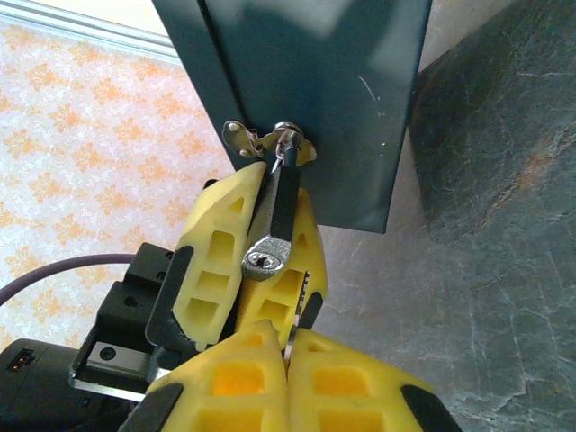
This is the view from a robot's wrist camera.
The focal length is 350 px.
For the log: distance between the padlock at (274, 211) and the spot at (318, 103)? Answer: Roughly 0.042 m in a straight line.
For the log: distance between the spot at (98, 116) and the spot at (430, 355)? Answer: Roughly 0.746 m in a straight line.
For the log: distance between the spot at (428, 46) and the spot at (378, 352)? Answer: Roughly 0.198 m in a straight line.
For the log: distance between the spot at (385, 326) and the spot at (195, 384)? Answer: Roughly 0.172 m in a straight line.
